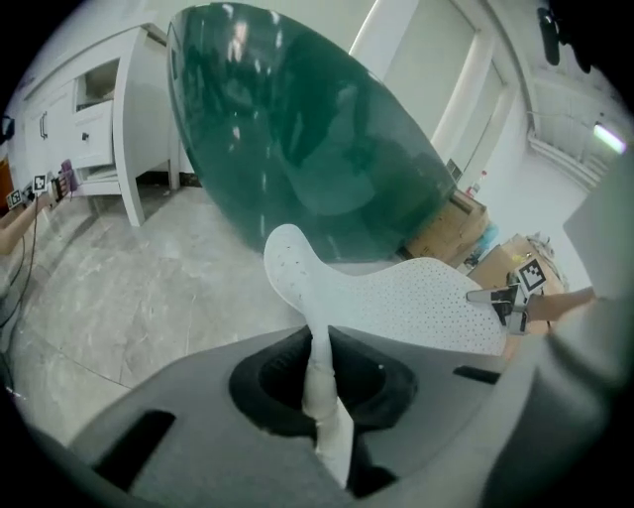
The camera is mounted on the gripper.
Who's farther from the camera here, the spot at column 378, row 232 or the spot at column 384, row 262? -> the spot at column 384, row 262
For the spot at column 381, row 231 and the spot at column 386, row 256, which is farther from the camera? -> the spot at column 386, row 256
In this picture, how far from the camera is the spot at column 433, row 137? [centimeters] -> 97.2 cm
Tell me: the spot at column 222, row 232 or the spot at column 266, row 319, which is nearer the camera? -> the spot at column 266, row 319
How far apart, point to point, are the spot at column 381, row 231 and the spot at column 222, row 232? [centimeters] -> 65.5 cm
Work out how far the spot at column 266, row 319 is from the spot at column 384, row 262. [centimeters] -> 69.1 cm
